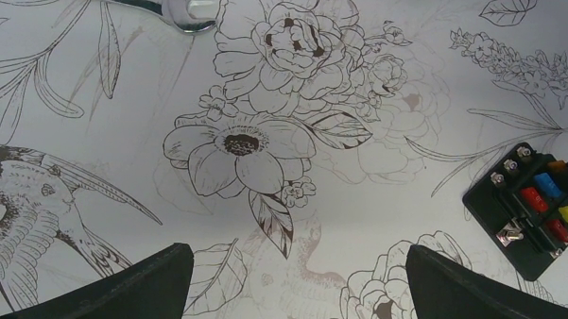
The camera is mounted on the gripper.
Q1. Would the red fuse at 530,193 remain out ahead of the end effector after it moves 4 centimetres forward?
A1. yes

Q2. Please estimate the fingertips' distance from the blue fuse at 542,179. Measure in centimetres. Digits only.
A2. 20.8

Q3. Could you tell me how far to the left or right the red fuse at 530,193 is from the fingers (centimetres)? Digits only. Use signs: + is right.
A3. +16.4

